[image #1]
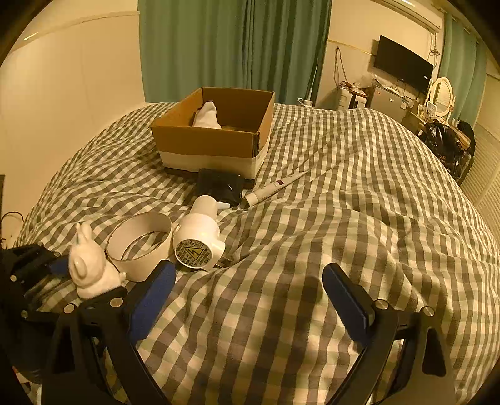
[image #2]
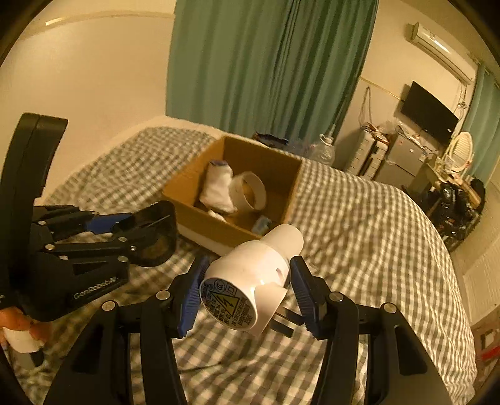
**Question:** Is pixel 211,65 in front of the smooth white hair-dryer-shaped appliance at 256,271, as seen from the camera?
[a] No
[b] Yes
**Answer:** a

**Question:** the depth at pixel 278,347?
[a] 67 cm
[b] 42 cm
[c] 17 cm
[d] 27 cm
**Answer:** c

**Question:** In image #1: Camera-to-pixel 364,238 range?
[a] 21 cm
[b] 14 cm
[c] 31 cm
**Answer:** b

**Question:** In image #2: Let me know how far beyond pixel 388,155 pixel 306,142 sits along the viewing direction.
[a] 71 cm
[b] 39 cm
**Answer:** a

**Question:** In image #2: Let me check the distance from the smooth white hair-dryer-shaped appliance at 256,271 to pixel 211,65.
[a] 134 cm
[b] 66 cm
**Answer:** a

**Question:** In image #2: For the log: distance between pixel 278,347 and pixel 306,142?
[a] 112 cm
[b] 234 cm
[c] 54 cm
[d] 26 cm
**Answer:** b

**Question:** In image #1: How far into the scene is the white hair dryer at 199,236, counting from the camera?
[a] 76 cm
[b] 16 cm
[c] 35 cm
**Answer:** b

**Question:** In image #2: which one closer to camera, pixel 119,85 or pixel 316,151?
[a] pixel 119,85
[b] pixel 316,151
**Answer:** a

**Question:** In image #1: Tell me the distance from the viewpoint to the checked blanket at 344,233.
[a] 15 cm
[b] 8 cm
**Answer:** a

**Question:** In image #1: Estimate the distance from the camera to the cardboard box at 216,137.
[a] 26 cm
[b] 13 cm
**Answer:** a

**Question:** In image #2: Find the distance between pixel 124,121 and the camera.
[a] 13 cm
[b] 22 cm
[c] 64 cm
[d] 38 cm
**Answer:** c

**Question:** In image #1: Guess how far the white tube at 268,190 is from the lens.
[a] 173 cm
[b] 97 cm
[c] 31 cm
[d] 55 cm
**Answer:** c

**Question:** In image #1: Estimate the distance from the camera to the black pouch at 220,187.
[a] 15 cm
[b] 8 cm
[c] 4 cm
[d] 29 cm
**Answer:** d

